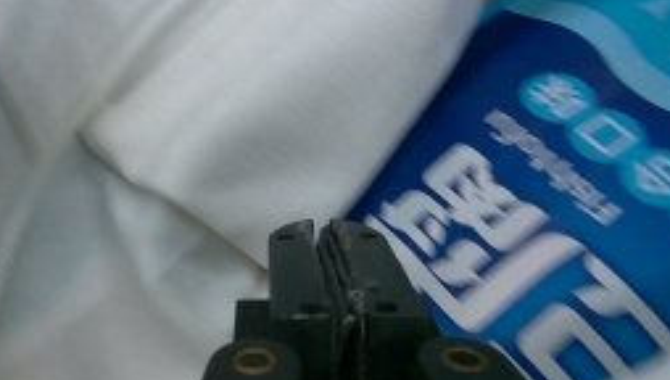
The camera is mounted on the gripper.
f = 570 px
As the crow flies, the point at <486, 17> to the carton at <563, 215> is 3 in.
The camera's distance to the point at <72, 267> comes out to 7 in.
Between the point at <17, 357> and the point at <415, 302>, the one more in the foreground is the point at <415, 302>.
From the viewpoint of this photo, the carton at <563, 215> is 6 in away.
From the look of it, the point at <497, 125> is 6 in from the camera.
